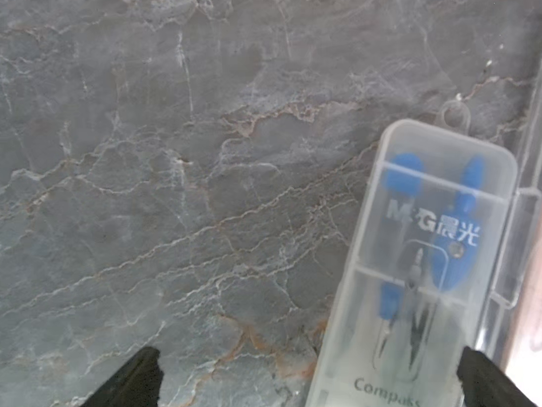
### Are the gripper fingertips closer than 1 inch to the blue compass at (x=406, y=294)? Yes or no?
No

